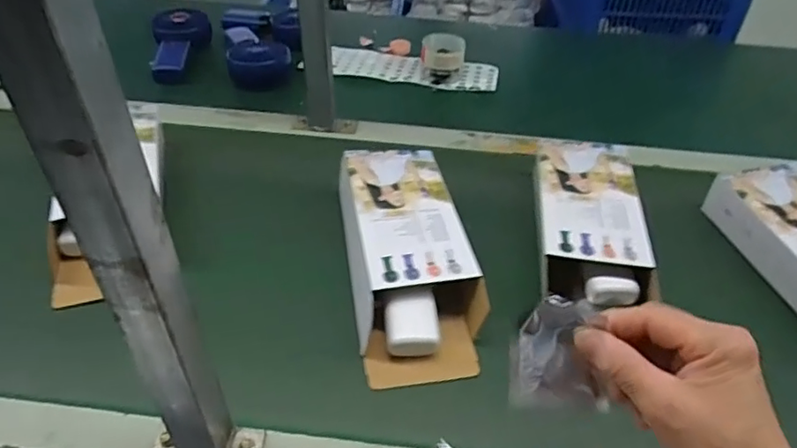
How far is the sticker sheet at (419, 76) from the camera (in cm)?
91.2
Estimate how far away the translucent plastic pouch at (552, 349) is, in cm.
37.6
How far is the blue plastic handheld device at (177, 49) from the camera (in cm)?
89.6
